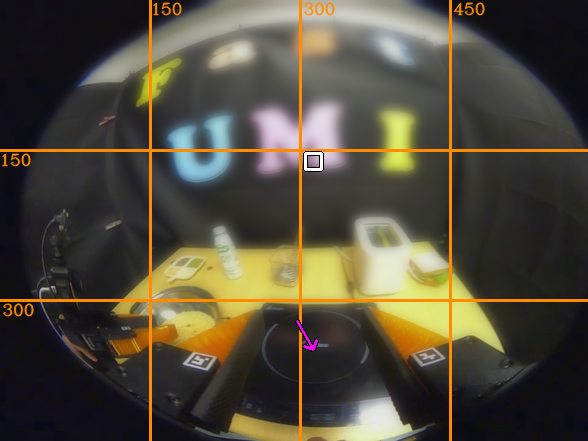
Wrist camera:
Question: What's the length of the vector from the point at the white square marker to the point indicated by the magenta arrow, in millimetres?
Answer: about 738 mm

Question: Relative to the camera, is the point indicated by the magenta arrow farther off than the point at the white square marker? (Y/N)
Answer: N

